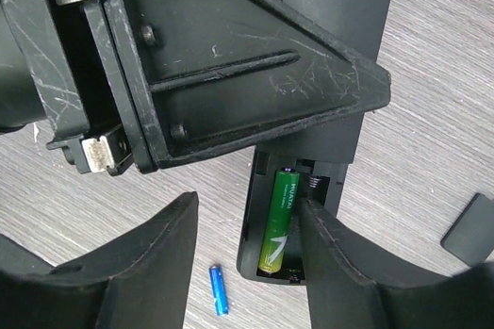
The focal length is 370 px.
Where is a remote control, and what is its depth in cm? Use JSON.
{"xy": [328, 10], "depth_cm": 12.2}
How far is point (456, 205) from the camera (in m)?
0.32
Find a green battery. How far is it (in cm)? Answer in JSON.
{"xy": [279, 222], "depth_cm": 14.3}
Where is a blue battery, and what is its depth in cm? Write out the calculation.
Pixel: (220, 289)
Opposite edges: (214, 265), (224, 314)
Apparent size = √((224 - 214)² + (314 - 265)²) = 50 px
Actual size ≈ 4.3 cm
Depth = focal length × actual size / apparent size = 370 × 4.3 / 50 = 31.8 cm
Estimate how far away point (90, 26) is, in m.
0.10
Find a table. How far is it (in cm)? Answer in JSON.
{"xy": [479, 76], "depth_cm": 31.3}
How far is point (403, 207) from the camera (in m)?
0.32
